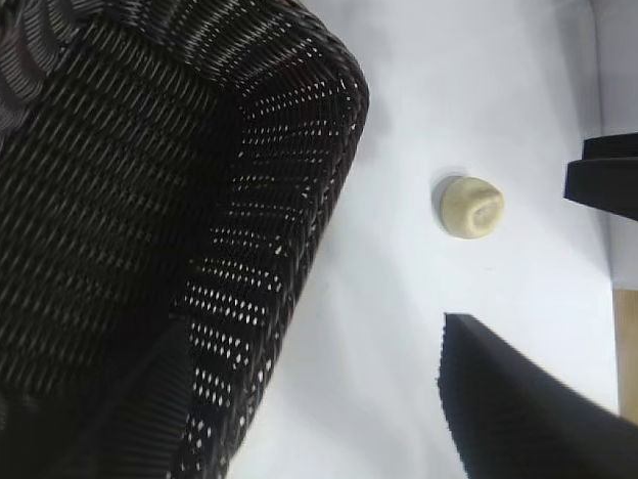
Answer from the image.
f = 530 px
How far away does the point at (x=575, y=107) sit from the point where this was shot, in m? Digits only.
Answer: 0.596
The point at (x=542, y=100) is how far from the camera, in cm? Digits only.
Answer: 56.1
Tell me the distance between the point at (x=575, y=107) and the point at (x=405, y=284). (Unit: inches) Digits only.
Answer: 12.5
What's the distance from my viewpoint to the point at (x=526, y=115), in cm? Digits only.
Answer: 54.5
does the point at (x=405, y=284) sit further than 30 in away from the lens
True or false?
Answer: False
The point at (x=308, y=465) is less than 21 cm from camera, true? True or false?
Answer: False
